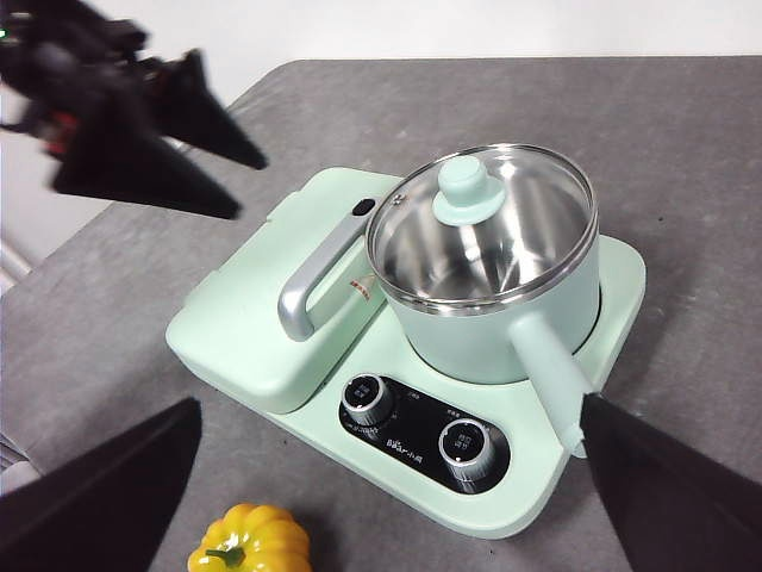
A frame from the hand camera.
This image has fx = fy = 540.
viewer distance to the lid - 13.7 in
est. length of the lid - 6.0 in
